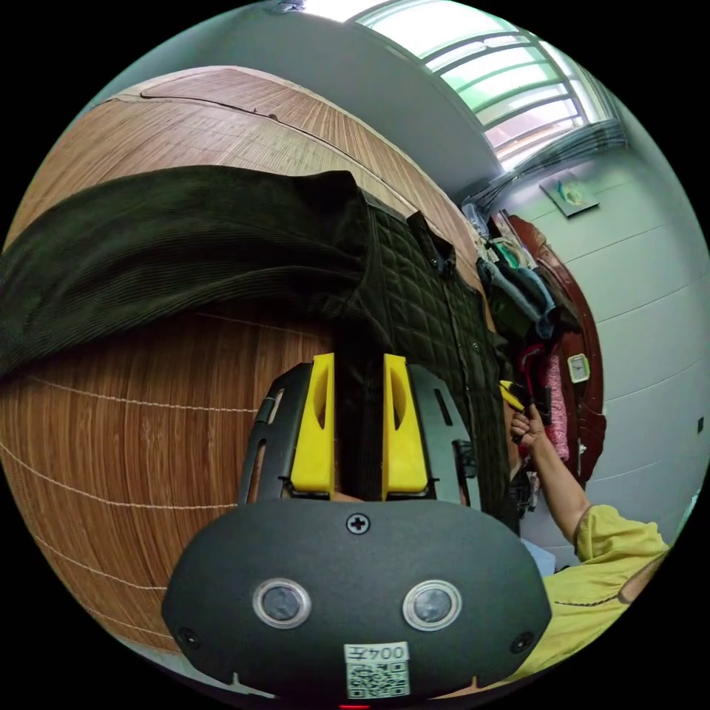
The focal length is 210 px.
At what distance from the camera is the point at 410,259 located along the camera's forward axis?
0.324 meters

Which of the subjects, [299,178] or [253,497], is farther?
[299,178]

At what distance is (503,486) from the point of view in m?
0.413

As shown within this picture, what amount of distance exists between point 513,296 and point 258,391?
89.9cm

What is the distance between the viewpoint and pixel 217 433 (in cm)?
11.3

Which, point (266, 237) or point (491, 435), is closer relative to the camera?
point (266, 237)

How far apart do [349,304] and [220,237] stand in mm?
122

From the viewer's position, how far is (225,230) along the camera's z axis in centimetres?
13.2

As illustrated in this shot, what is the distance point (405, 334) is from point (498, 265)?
0.776 m

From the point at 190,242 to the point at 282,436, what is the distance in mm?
159

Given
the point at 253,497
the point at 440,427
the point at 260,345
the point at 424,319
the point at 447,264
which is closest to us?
the point at 253,497

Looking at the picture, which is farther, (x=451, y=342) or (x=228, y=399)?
(x=451, y=342)

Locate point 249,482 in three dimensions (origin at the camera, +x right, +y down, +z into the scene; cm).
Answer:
(-3.8, 4.2, 6.1)

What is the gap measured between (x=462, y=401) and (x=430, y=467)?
0.305 metres

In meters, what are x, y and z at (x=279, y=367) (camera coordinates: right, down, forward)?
(-0.060, 0.004, 0.154)

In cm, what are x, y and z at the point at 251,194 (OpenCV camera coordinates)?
(-11.0, -17.3, 15.7)

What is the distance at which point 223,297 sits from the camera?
107mm

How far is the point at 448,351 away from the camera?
335 millimetres

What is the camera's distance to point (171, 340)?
10.5 centimetres

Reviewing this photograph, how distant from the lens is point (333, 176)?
20.5 cm

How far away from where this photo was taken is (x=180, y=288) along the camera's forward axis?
110mm

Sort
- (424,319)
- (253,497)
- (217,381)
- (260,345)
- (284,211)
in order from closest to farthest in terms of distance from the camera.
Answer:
(253,497)
(217,381)
(260,345)
(284,211)
(424,319)

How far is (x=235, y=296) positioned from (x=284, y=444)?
9.5 centimetres
